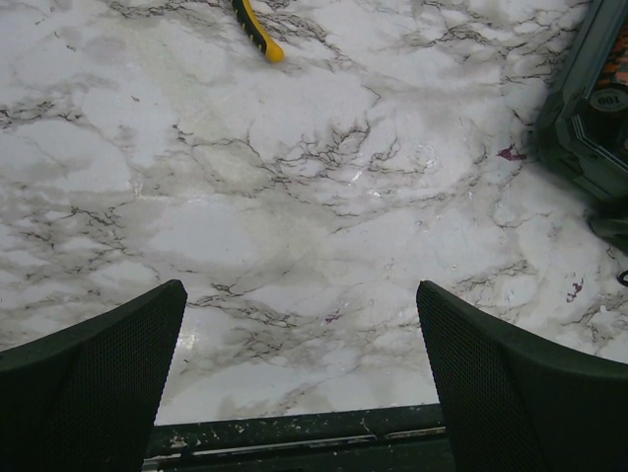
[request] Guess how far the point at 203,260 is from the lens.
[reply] around 28.7 centimeters
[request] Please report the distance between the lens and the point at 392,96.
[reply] around 30.9 centimeters
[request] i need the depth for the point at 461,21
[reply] around 31.8 centimeters
